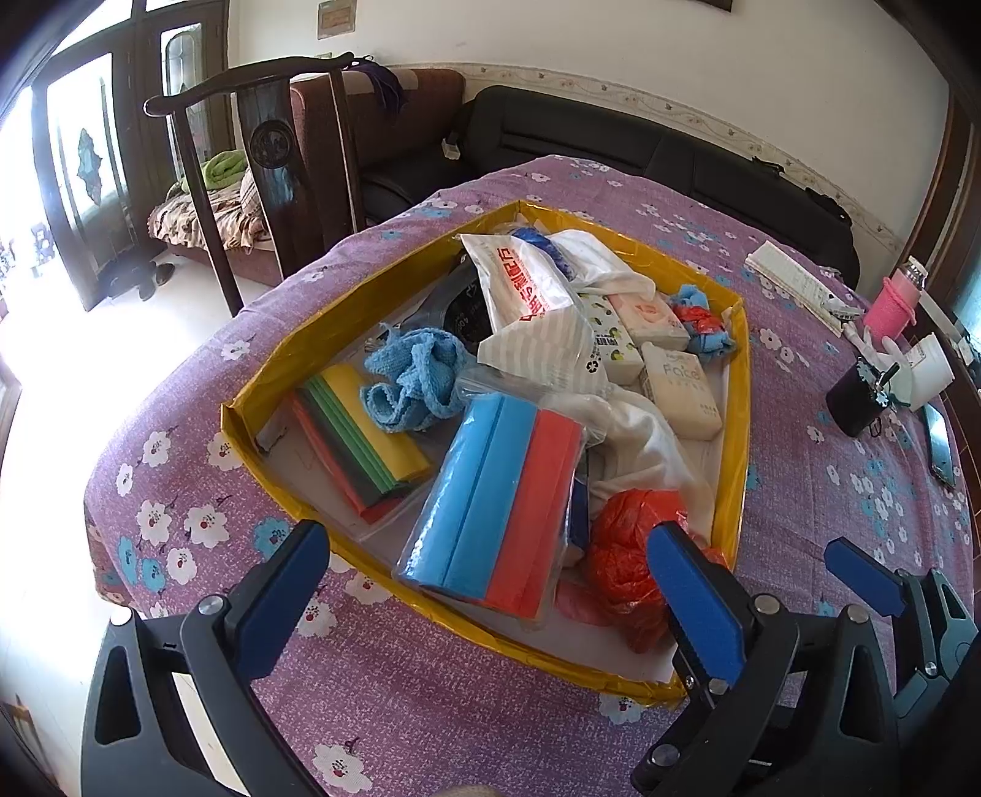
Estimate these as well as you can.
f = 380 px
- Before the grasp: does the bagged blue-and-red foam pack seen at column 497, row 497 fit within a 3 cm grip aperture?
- no
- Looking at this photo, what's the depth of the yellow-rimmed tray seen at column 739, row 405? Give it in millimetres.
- I'd estimate 191 mm.
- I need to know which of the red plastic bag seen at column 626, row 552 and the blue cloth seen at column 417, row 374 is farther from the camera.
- The blue cloth, it's more distant.
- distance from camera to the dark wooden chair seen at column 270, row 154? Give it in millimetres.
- Estimated at 508 mm.
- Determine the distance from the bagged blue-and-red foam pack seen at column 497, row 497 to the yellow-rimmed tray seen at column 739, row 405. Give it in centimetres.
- About 16.4 cm apart.
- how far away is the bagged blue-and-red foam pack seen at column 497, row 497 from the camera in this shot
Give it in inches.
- 5.0 in from the camera.
